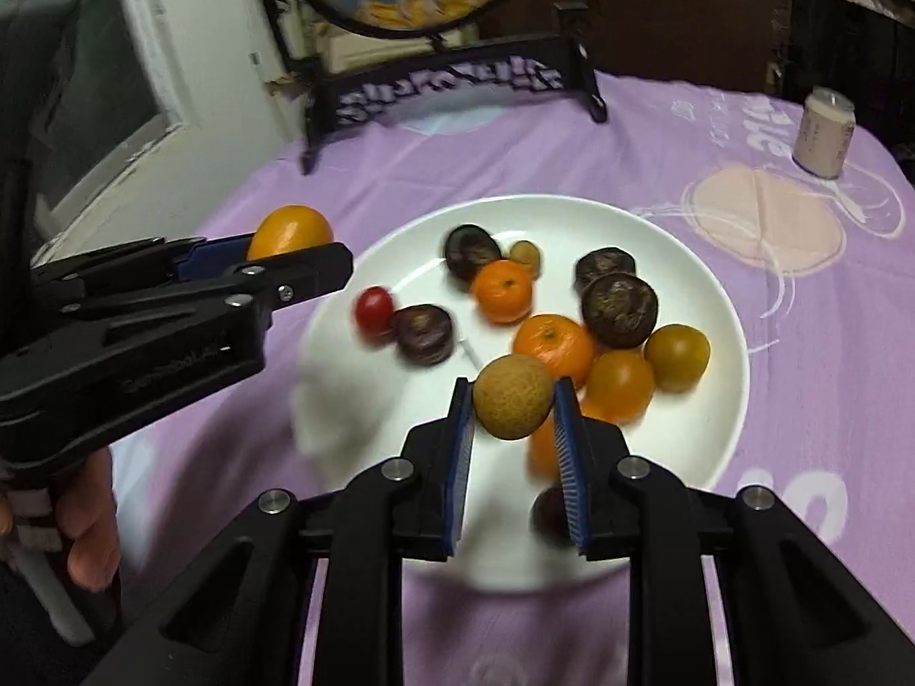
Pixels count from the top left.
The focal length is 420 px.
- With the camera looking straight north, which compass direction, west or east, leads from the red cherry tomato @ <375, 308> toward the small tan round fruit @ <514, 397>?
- east
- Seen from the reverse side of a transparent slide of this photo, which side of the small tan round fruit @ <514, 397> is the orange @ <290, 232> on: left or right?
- right
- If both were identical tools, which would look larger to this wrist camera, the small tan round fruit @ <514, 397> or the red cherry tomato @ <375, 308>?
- the small tan round fruit
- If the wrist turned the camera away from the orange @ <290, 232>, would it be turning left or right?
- right
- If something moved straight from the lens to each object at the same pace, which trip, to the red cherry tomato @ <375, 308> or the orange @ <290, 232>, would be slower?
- the red cherry tomato
